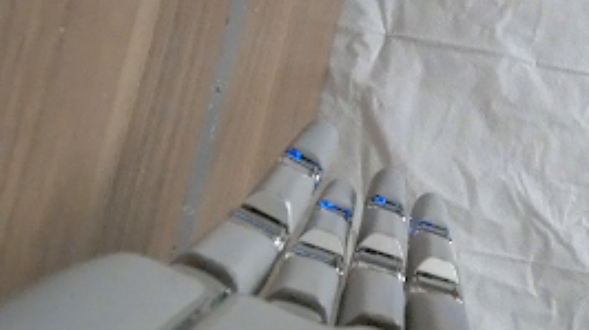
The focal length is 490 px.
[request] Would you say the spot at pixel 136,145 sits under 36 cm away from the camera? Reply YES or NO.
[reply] YES.
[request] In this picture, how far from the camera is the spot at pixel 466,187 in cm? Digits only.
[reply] 49.7
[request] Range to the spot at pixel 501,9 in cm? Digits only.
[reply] 51.7
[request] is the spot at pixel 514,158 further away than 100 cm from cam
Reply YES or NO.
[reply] NO.
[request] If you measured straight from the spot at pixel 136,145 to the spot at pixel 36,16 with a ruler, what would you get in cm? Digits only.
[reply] 7.0
